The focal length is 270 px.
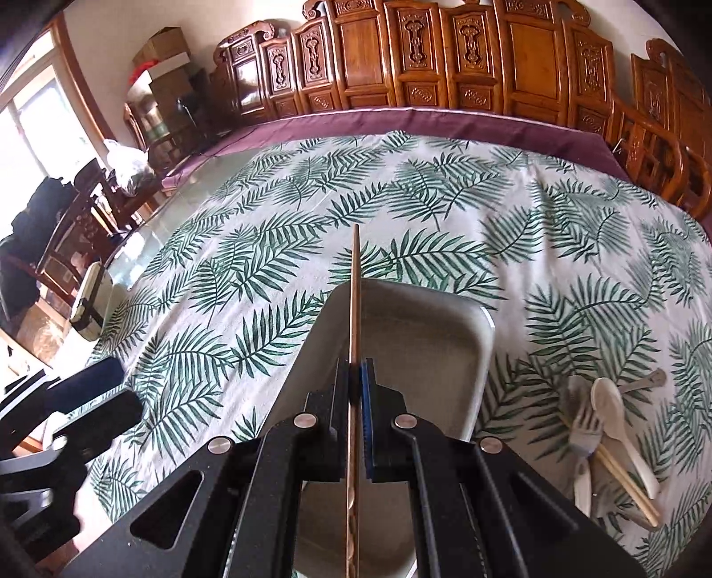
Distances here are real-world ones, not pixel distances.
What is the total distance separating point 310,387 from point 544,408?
187mm

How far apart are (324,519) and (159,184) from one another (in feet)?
5.678

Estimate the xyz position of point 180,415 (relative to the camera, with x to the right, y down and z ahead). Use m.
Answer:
(-0.186, 0.123, 0.230)

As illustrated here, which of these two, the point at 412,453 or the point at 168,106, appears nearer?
the point at 412,453

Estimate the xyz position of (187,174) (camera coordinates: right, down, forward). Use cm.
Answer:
(-78.3, -59.4, 101.5)

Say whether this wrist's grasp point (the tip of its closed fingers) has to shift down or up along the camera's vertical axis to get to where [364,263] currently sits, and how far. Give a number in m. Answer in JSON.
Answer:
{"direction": "up", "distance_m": 0.076}

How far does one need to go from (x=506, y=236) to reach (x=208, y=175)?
0.707 metres

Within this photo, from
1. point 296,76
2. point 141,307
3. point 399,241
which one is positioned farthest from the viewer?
point 296,76

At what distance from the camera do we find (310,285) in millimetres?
290

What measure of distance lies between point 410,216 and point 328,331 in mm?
192

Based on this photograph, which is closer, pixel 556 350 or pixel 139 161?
pixel 556 350

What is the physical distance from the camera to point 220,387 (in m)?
0.241

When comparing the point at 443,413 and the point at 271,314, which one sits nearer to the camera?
the point at 443,413

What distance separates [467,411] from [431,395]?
32 millimetres

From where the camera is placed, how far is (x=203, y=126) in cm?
120.5

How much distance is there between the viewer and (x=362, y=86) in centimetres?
92.2

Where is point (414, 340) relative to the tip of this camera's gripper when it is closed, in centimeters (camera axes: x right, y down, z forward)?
(4.9, -0.3, 9.4)

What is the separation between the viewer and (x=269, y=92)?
3.609 feet

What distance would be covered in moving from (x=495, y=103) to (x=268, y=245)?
101.5cm

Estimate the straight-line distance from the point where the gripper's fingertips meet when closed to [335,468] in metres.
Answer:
0.065

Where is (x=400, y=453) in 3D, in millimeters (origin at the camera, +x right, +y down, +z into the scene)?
(14, 45, 71)

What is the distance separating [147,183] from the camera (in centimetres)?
119.6

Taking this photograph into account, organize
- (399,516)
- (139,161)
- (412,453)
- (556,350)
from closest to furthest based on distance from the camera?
(412,453) < (399,516) < (556,350) < (139,161)

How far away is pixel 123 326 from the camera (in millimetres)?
342

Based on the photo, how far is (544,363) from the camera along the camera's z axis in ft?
0.610

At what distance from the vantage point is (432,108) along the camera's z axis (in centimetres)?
83.9

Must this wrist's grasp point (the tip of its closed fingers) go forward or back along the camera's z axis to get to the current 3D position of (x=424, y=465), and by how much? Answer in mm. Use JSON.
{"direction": "back", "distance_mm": 69}
